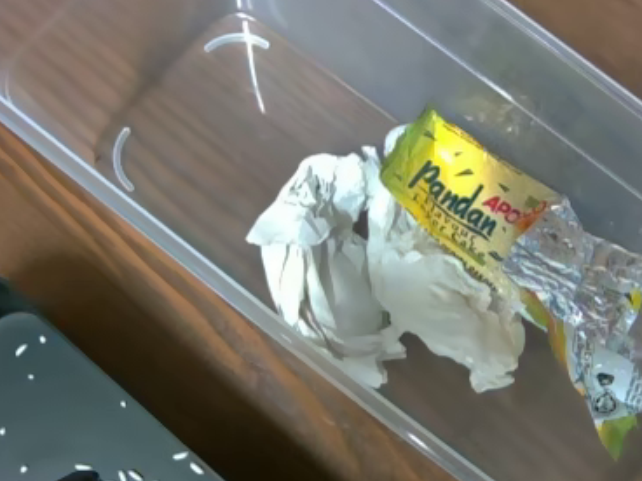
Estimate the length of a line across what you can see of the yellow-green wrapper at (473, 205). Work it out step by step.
Actual size ≈ 6.4 cm
Edge pixels: (390, 150), (518, 236)
Size in pixels = sqrt((518 - 390)^2 + (236 - 150)^2) = 154 px
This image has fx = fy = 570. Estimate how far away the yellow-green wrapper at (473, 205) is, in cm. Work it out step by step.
Depth = focal length * actual size / size in pixels = 570 * 6.4 / 154 = 23.7 cm
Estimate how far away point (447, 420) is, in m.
0.26
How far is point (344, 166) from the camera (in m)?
0.23
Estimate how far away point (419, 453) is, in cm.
25.5
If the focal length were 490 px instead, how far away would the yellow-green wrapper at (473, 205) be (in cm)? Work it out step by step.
Depth = focal length * actual size / size in pixels = 490 * 6.4 / 154 = 20.4 cm
